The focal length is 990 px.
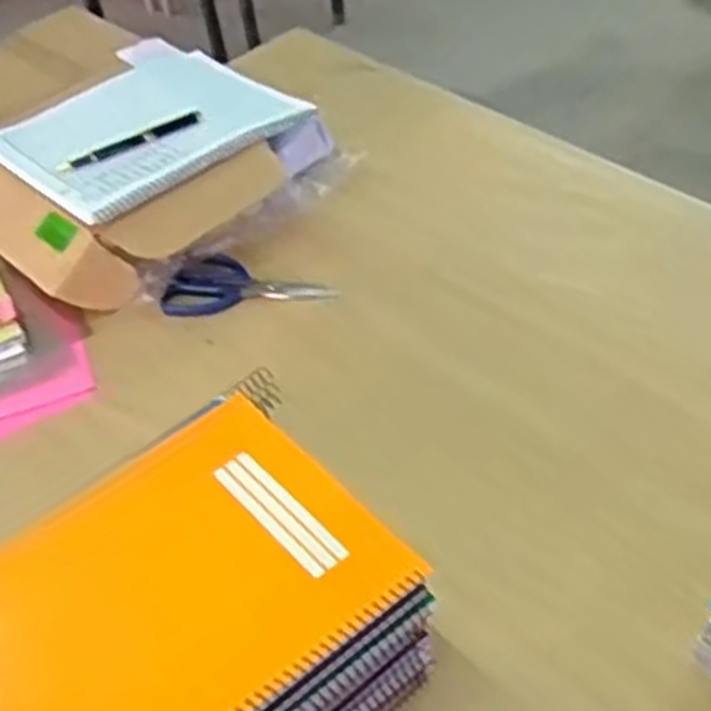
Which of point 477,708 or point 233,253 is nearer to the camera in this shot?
point 477,708

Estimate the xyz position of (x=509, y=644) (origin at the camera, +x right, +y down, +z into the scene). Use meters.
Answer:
(0.112, 0.210, 0.706)

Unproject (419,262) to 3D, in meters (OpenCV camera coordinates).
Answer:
(0.064, -0.092, 0.997)

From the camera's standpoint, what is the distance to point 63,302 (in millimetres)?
991

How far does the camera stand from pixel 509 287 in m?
0.952

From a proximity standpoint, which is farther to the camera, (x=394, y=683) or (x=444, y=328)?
(x=444, y=328)

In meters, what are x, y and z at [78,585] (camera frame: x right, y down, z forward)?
(-0.185, 0.155, 0.664)

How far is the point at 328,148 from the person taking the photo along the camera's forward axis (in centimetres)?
117.2

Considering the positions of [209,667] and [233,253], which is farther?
[233,253]

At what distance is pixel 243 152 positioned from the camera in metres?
1.043

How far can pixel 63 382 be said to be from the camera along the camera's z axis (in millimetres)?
945

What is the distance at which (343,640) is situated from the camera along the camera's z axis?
0.553m

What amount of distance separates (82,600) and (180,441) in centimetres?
12.6

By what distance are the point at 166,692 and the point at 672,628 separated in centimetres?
35.6

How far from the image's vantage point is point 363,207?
41.49 inches

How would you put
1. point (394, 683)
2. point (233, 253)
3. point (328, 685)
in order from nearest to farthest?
point (328, 685), point (394, 683), point (233, 253)

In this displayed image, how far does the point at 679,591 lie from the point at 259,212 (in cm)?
58.6

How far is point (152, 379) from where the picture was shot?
945mm

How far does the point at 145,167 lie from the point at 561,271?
446 mm

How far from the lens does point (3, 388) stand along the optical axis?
955mm

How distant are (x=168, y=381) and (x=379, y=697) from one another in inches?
16.49

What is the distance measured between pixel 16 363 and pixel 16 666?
37.9 centimetres

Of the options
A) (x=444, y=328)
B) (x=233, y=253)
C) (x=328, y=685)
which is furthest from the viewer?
(x=233, y=253)
